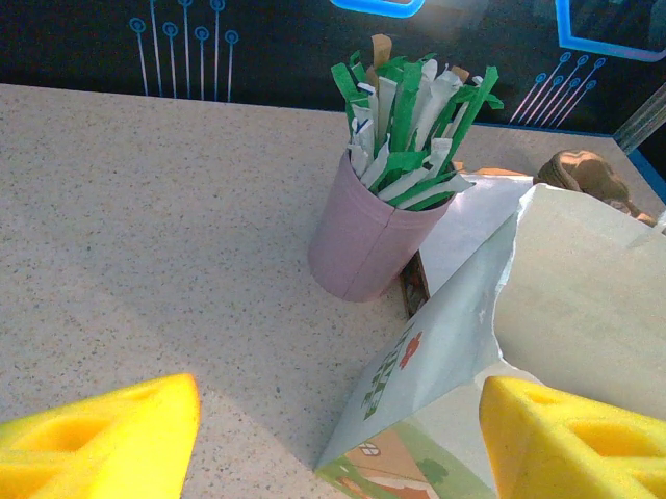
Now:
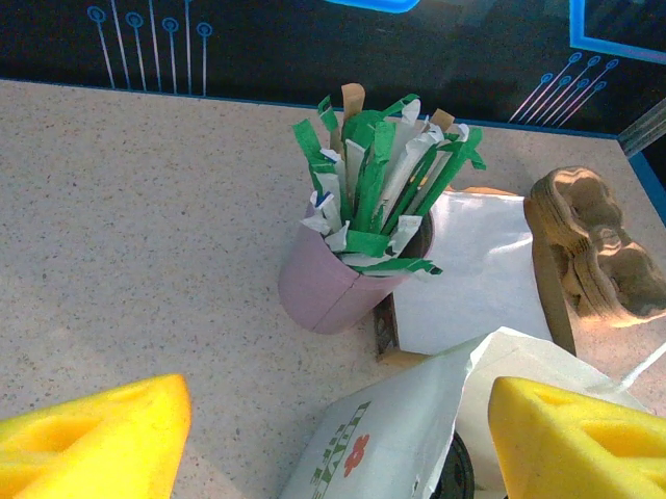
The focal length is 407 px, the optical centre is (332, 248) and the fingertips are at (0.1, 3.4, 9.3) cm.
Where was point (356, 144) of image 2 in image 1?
[388, 80]
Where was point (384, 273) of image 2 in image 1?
[419, 202]
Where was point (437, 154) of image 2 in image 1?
[457, 106]
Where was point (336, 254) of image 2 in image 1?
[372, 189]
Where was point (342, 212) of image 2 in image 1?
[376, 150]
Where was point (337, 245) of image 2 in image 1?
[375, 173]
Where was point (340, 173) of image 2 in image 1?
[374, 109]
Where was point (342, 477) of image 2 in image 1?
[399, 371]
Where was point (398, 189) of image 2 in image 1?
[427, 128]
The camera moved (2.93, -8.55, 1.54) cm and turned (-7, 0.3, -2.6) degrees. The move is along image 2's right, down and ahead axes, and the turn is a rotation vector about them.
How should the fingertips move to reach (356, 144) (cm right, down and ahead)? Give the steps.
Same point in image 1: (388, 80)
Lens distortion: small
Without the rotation = (388, 80) rotated by (7, -0.3, 2.6) degrees = (398, 21)
Disparity in y = 21 - 144 = -123 px
Pixels from centre = 21 - 248 = -227 px
Depth = (focal length × move down - pixels from centre × move ahead) / disparity = (407 × (-8.55) - (-227) × 1.54) / (-123) = (-3479.85 - (-349.58)) / (-123) = -3130.27 / (-123) = 25.4 cm
Right of the camera = (x - centre x) × depth / focal length = (356 - 332) × 25.4 / 407 = 1.5 cm
Down from the camera = (y - centre y) × depth / focal length = (144 - 248) × 25.4 / 407 = -6.5 cm
From the fingertips = (right, down, depth) - fingertips = (1.5, -6.5, 25.4) - (0.1, 3.4, 9.3) = (1.4, -9.9, 16.1) cm
Between the fingers? no
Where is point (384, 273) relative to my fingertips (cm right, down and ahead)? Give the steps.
Same point in image 1: (419, 202)
Lens distortion: small
Without the rotation = (419, 202) rotated by (7, -0.3, 2.6) degrees = (422, 155)
Disparity in y = 155 - 273 = -118 px
Pixels from centre = 155 - 248 = -93 px
Depth = (focal length × move down - pixels from centre × move ahead) / disparity = (407 × (-8.55) - (-93) × 1.54) / (-118) = (-3479.85 - (-143.22)) / (-118) = -3336.63 / (-118) = 28.3 cm
Right of the camera = (x - centre x) × depth / focal length = (384 - 332) × 28.3 / 407 = 3.6 cm
Down from the camera = (y - centre y) × depth / focal length = (273 - 248) × 28.3 / 407 = 1.7 cm
From the fingertips = (right, down, depth) - fingertips = (3.6, 1.7, 28.3) - (0.1, 3.4, 9.3) = (3.5, -1.7, 19.0) cm
Between the fingers? no
